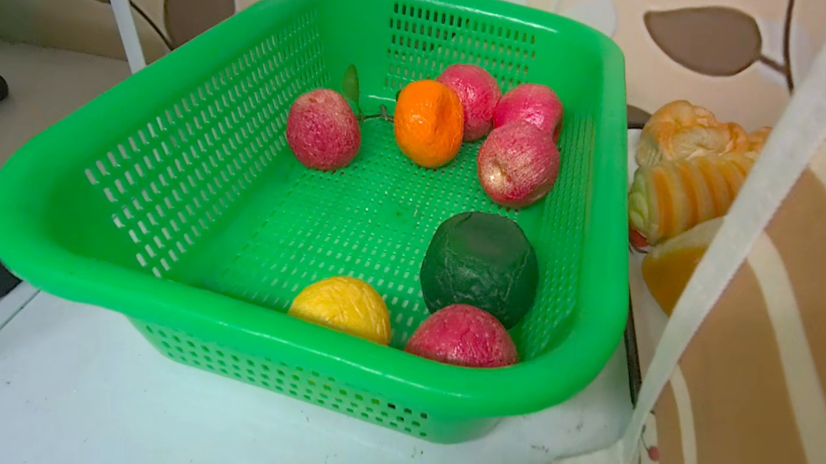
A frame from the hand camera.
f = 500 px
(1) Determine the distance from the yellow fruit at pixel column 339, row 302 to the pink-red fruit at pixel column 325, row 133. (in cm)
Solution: Approximately 17.4 centimetres.
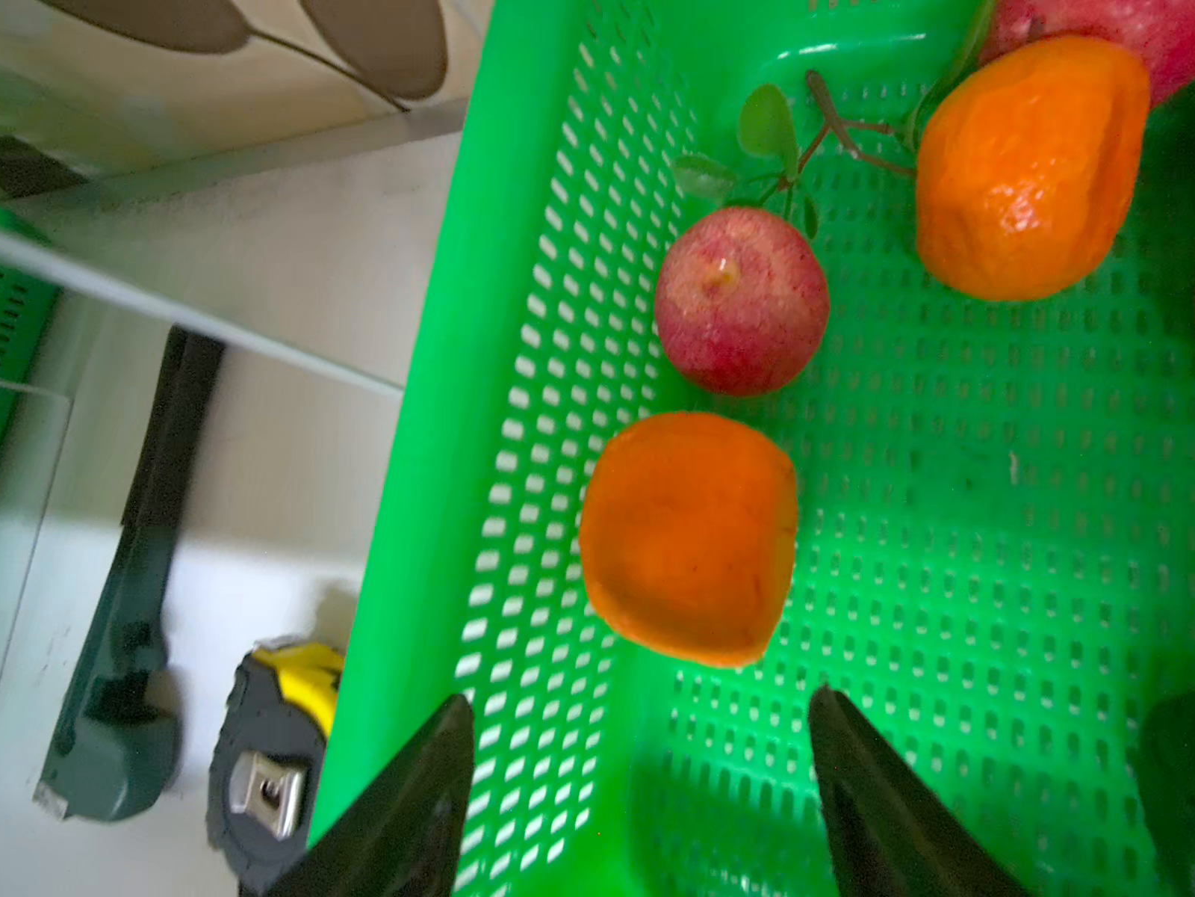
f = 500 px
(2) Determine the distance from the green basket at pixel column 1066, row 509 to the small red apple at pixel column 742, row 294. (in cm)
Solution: Approximately 11.4 centimetres.
